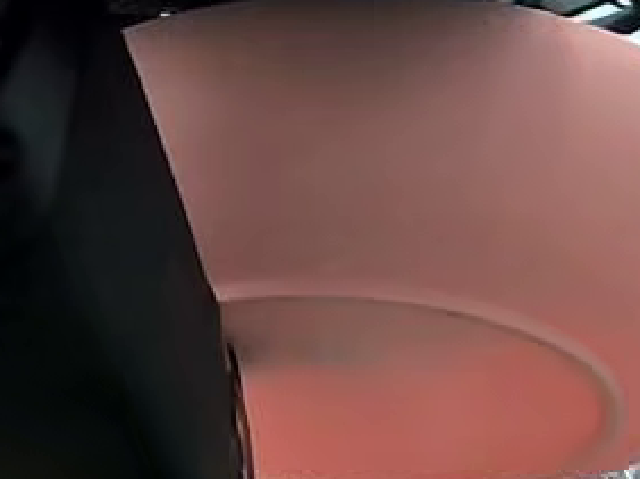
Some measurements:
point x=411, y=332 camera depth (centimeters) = 13.3
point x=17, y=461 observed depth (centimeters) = 6.1
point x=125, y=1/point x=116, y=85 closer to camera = point x=116, y=85
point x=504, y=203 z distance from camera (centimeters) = 9.4
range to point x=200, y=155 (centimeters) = 9.0
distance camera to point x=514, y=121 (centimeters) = 9.4
